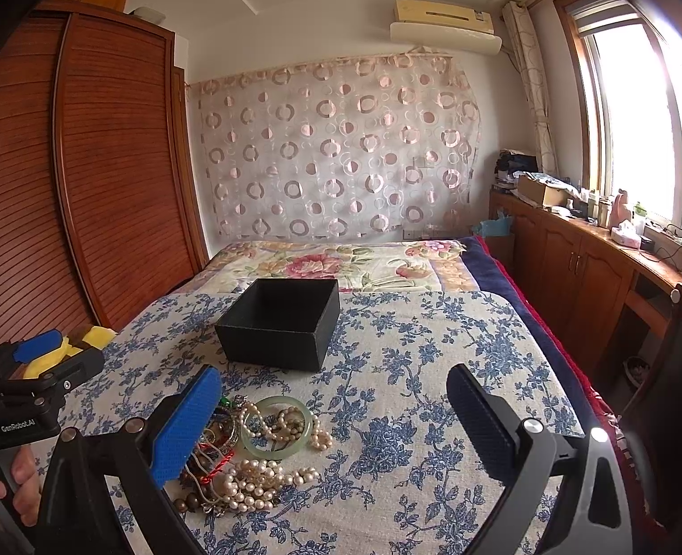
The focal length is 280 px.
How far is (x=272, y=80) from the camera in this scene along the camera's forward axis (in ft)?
5.657

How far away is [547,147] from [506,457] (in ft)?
7.347

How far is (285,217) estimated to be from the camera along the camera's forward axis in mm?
2216

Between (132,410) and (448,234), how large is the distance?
2245mm

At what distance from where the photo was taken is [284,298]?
40.5cm

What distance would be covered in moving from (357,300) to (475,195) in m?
2.008

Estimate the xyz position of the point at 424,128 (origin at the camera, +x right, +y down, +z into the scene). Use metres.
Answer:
(0.638, -1.142, 1.811)

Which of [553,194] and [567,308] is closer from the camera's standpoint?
[567,308]

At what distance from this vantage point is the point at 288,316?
403mm

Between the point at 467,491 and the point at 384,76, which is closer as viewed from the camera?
the point at 467,491

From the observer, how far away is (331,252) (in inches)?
56.34

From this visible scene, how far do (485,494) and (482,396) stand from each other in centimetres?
16.5

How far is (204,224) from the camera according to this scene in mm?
2267

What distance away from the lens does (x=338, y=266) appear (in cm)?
130.5

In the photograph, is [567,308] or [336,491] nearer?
[336,491]

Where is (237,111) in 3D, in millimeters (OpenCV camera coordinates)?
(-827, -1370, 1837)

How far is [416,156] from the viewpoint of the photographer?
191.9cm

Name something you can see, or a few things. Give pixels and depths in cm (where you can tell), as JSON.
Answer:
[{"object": "single empty black box", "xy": [283, 329]}, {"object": "bed", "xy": [425, 392], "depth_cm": 26.1}]
